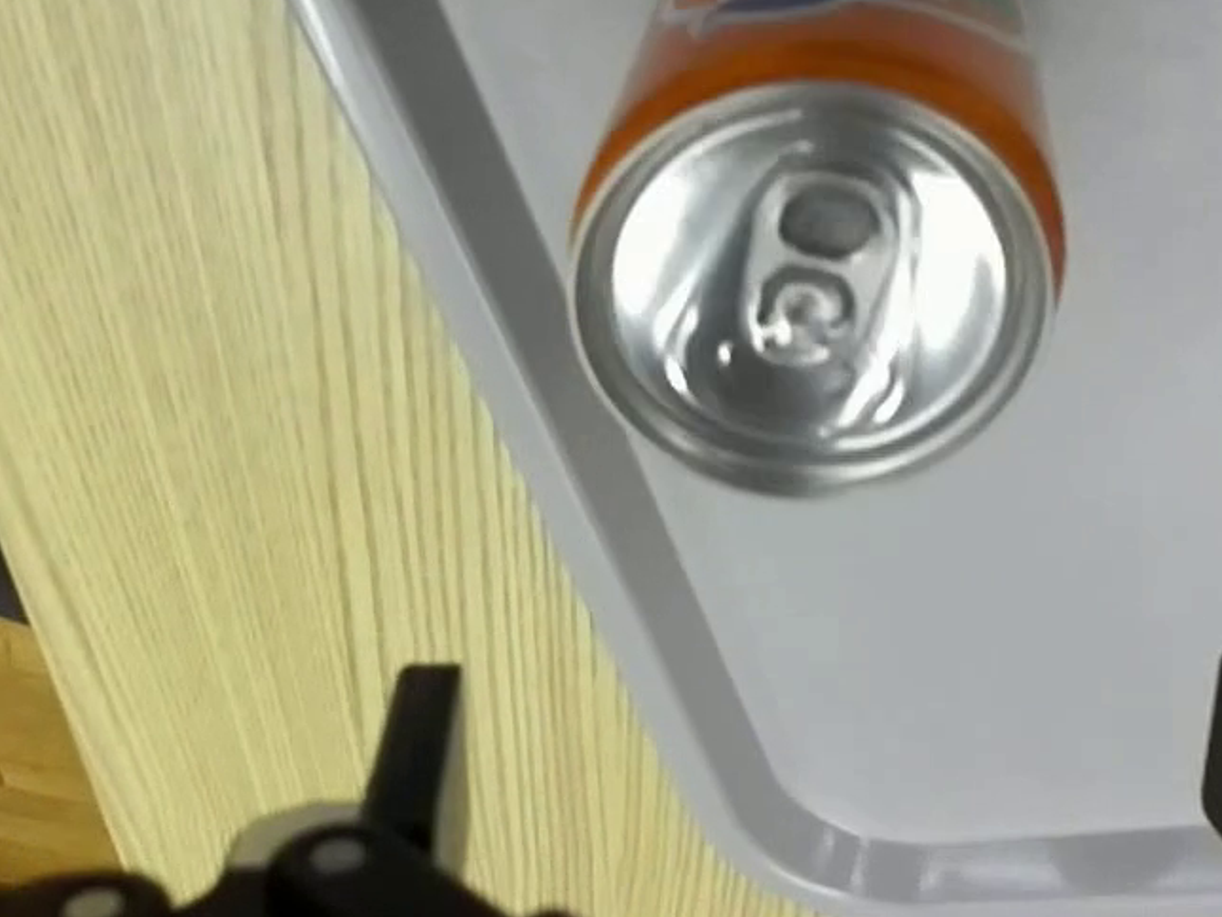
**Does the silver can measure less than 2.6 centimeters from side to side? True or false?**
False.

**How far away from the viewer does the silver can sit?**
Approx. 15 centimeters.

